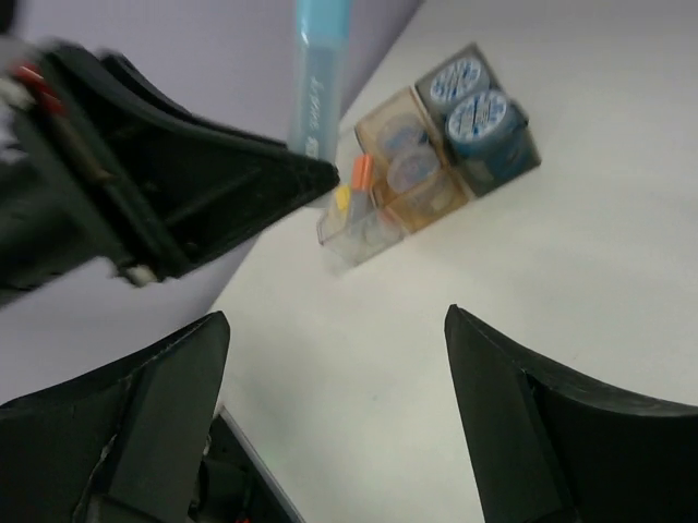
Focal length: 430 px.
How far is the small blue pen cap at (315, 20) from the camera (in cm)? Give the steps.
Actual span ≈ 2.3 cm
Opposite edges: (297, 20), (349, 20)
Span in the image = 349 - 297 = 52 px
Distance = focal length * actual span / span in the image = 430 * 2.3 / 52 = 19.0 cm
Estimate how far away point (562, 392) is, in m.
0.076
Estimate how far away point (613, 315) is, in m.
0.329
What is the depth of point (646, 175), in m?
0.364
